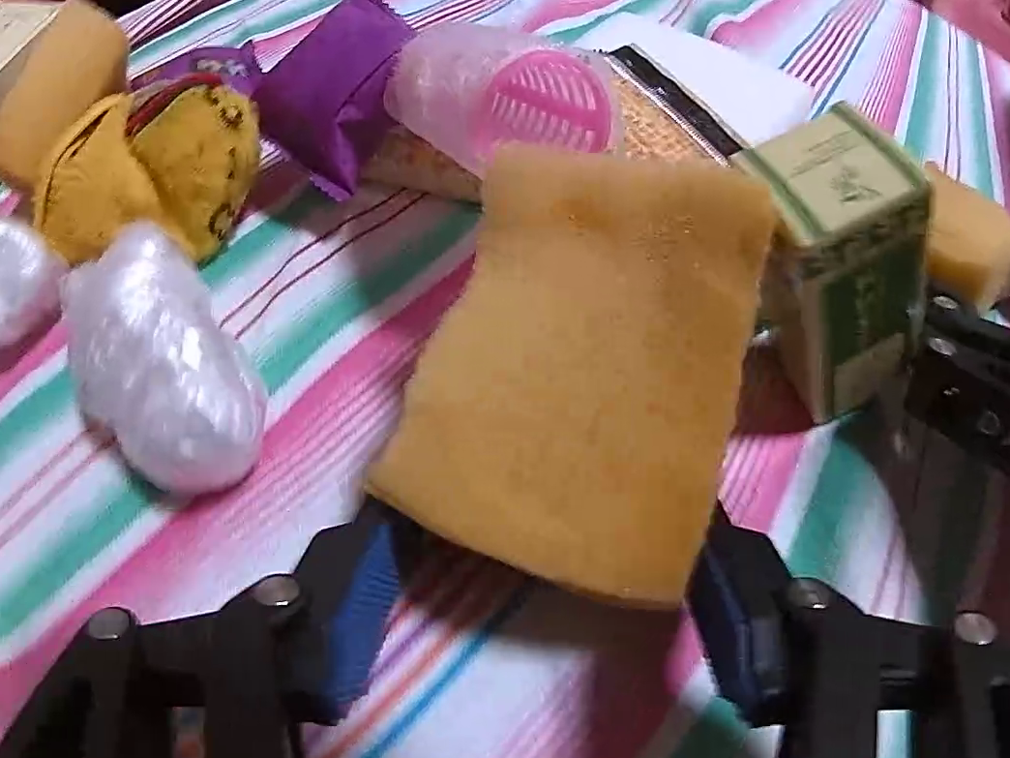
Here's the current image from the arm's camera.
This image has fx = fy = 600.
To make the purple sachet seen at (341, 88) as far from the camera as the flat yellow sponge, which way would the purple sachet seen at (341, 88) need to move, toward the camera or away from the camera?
toward the camera
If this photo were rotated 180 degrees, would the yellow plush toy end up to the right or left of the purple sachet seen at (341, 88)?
right
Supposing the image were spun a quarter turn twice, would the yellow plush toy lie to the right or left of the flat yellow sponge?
right
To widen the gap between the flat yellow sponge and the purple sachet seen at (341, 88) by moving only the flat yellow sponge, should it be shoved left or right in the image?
right
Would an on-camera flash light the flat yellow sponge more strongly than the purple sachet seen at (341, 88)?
yes
